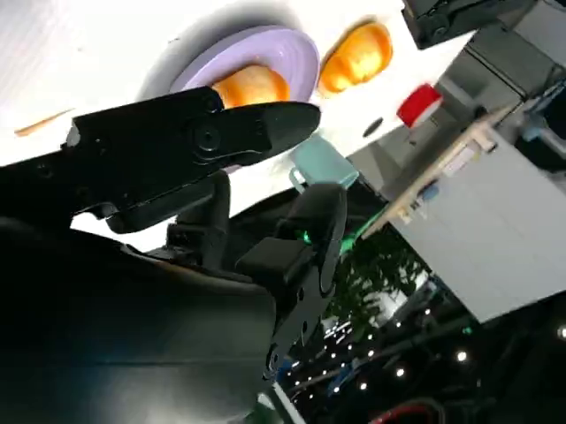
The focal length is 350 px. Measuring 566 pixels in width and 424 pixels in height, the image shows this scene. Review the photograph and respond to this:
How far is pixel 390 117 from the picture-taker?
781 millimetres

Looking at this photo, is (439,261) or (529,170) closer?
(529,170)

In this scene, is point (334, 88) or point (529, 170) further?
point (529, 170)

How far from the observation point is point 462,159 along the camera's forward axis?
2243mm

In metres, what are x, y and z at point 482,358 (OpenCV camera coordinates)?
(2.574, 1.859, 4.444)

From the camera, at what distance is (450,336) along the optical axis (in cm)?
494.2

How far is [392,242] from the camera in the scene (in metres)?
4.44

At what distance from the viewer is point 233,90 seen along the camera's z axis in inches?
11.98

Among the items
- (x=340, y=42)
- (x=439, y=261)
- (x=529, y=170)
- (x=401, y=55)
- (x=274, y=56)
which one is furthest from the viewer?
(x=439, y=261)

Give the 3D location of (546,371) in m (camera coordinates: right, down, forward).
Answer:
(2.723, 1.628, 3.561)

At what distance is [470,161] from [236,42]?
2.31 m

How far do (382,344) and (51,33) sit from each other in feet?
18.35

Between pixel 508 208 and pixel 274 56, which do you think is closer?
pixel 274 56

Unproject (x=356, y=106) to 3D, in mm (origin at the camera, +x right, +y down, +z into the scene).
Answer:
(125, -187, 592)

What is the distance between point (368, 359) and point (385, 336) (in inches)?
16.43

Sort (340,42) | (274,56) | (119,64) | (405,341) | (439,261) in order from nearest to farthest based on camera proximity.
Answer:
(119,64)
(274,56)
(340,42)
(439,261)
(405,341)

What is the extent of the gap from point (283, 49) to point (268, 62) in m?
0.02

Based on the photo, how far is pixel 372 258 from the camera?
4500 millimetres

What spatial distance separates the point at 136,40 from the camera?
0.756 ft

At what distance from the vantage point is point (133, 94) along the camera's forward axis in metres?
0.26

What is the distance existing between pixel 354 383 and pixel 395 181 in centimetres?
398.7

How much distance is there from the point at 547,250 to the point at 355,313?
9.028 ft

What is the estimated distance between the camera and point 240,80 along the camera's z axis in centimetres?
30.5
